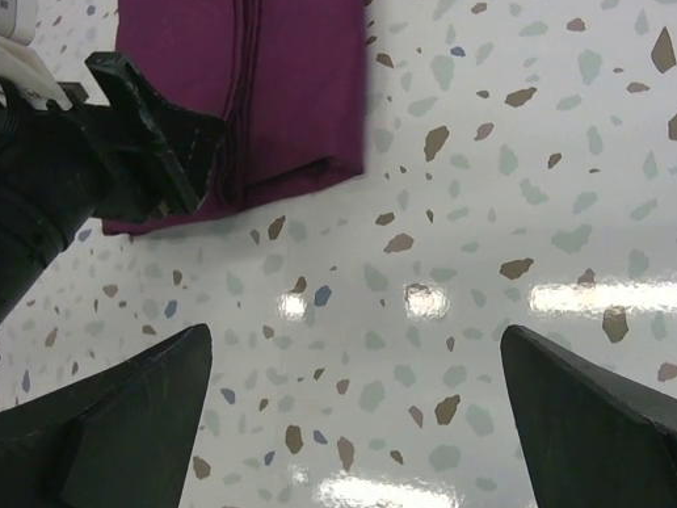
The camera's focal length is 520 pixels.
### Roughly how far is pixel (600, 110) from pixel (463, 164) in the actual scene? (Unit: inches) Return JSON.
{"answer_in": 3.2}

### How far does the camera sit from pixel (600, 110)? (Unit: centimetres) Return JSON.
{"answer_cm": 29.0}

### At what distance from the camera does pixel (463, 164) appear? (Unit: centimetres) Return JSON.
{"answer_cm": 32.5}

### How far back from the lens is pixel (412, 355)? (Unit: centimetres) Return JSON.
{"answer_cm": 31.6}

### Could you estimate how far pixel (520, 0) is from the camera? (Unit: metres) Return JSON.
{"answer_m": 0.328}

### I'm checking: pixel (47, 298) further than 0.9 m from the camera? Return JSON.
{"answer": false}

